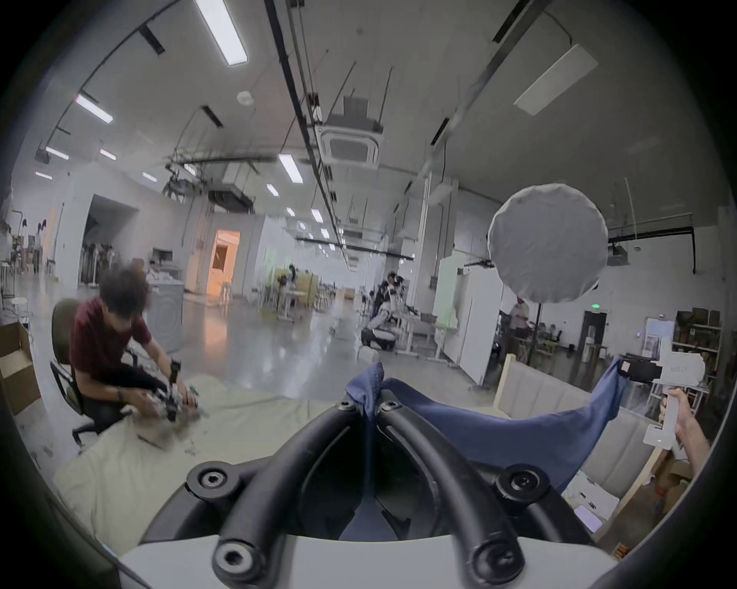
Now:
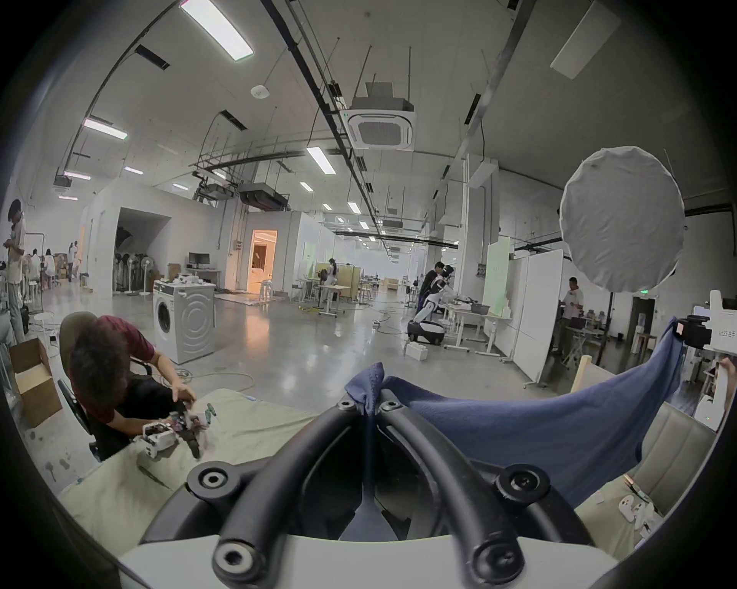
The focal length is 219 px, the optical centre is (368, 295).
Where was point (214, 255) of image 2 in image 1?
[177, 252]
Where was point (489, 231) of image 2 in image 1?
[444, 246]
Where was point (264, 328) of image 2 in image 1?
[223, 330]
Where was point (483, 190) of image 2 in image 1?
[440, 208]
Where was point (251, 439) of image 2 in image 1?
[231, 412]
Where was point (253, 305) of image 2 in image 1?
[213, 306]
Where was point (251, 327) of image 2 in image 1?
[210, 328]
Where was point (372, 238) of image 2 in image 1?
[332, 246]
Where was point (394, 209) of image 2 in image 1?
[355, 219]
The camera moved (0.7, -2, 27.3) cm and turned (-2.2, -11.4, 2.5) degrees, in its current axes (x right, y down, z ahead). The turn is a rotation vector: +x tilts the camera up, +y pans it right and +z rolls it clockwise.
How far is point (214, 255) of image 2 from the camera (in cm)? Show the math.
Same point in image 1: (177, 252)
Lens distortion: too large to triangulate
Depth by eye ≈ 617.8 cm
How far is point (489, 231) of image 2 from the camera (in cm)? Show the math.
Same point in image 1: (444, 246)
Lens distortion: too large to triangulate
Depth by eye ≈ 532.0 cm
